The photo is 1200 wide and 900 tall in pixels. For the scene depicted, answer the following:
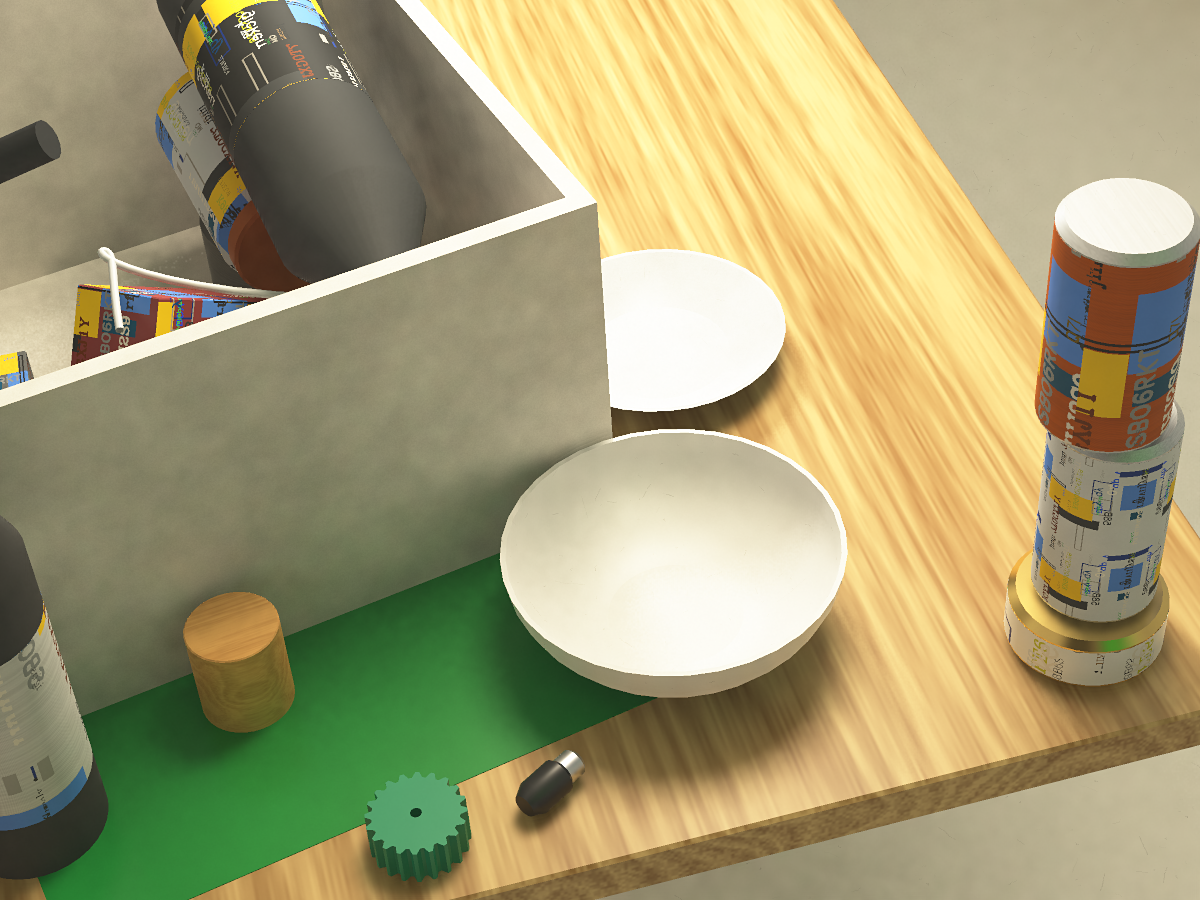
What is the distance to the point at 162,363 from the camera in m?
1.059

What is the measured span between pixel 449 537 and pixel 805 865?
3.496 feet

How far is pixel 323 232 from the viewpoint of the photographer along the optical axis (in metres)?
1.181

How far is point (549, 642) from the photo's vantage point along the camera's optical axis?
1.123 meters

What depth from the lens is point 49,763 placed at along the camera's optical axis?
105.7 centimetres

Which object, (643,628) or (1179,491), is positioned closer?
(643,628)

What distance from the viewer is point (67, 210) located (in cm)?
144.1

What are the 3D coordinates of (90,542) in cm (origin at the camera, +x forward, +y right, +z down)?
(110.6, -25.9, 4.7)

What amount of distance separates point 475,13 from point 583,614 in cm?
65.1

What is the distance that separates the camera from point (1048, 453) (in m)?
1.094

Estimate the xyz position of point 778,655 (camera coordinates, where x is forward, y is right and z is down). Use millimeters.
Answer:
(1114, 91, 105)

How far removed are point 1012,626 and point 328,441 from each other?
376 mm

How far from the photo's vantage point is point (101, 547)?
3.647 ft

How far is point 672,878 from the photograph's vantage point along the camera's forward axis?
1.110m

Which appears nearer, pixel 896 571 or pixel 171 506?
pixel 171 506

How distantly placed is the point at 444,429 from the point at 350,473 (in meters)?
0.056

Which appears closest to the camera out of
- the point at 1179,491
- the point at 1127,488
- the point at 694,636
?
the point at 1127,488
